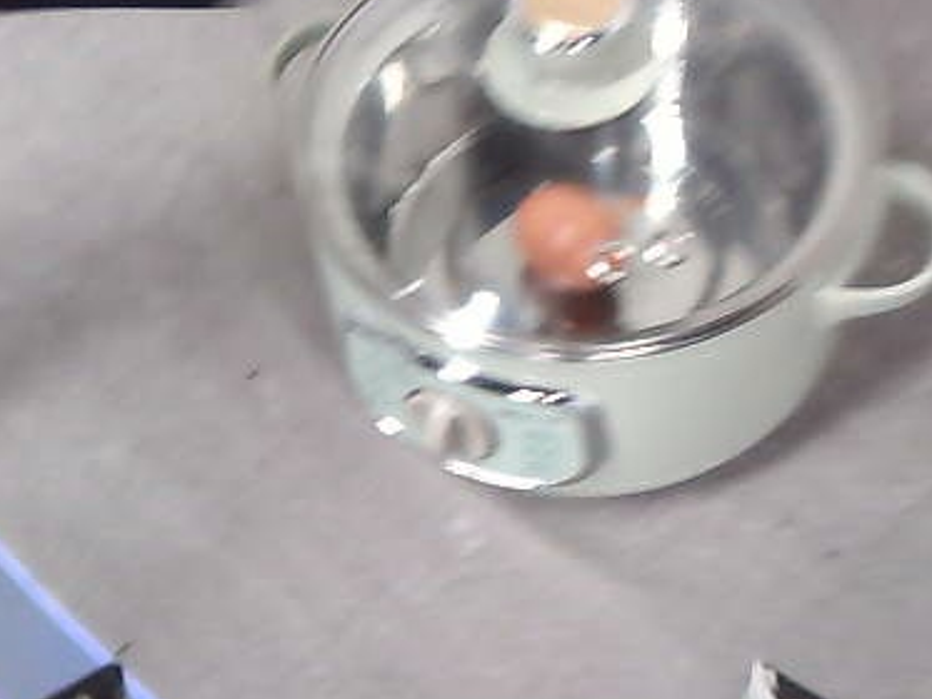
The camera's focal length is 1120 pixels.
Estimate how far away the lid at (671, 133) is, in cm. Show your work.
Physical size ≈ 23.5 cm
Edges: (303, 133), (880, 133)
Apparent size = 880 - 303 = 577 px
Distance from the camera = focal length * physical size / apparent size = 1120 * 23.5 / 577 = 45.6 cm
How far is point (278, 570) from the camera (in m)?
0.539
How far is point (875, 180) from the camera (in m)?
0.438
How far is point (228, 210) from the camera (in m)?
0.642
